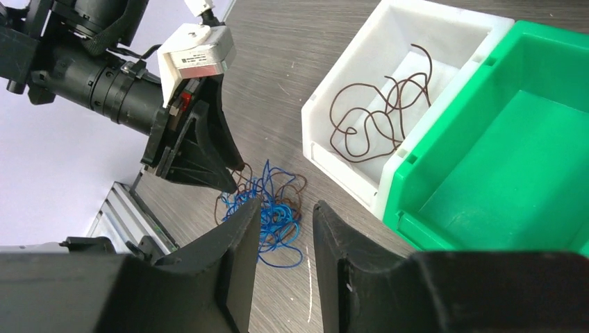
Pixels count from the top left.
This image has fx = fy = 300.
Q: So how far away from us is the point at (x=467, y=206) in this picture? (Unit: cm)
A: About 26.4 cm from the camera.
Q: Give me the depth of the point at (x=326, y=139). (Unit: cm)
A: The point at (x=326, y=139) sits about 33.9 cm away.
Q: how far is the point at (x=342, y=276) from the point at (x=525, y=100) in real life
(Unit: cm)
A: It comes to 29.1 cm.
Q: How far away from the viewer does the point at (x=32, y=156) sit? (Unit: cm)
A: Roughly 54.7 cm from the viewpoint.
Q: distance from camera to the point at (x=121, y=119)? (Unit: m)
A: That's 0.268 m.
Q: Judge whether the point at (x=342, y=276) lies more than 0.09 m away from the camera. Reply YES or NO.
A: NO.
